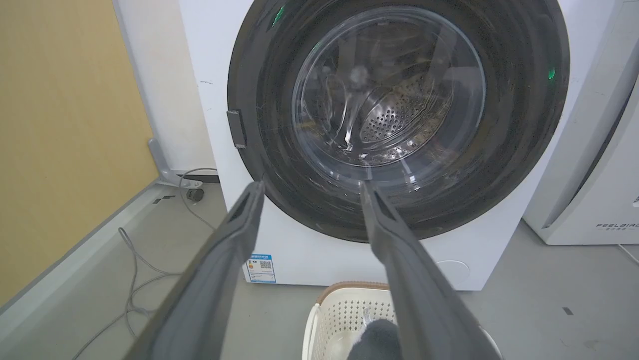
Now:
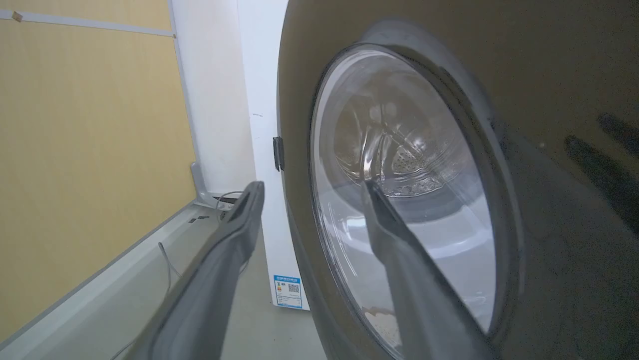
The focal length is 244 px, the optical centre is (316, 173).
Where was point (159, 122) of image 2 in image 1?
[102, 96]
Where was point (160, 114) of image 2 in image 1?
[103, 86]
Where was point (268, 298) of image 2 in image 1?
[241, 276]
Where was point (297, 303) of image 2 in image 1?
[270, 278]
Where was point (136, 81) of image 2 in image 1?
[68, 48]
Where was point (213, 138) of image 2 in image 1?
[170, 111]
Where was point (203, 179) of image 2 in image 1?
[164, 156]
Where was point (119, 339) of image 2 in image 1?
[85, 331]
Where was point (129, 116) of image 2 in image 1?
[65, 89]
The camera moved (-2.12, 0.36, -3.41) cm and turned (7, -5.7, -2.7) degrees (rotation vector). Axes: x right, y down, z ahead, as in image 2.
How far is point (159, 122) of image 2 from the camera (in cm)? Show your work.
Same point in image 1: (102, 96)
Lens distortion: too large to triangulate
Depth ≈ 91.9 cm
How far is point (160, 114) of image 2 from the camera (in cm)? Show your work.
Same point in image 1: (103, 86)
Lens distortion: too large to triangulate
Depth ≈ 91.9 cm
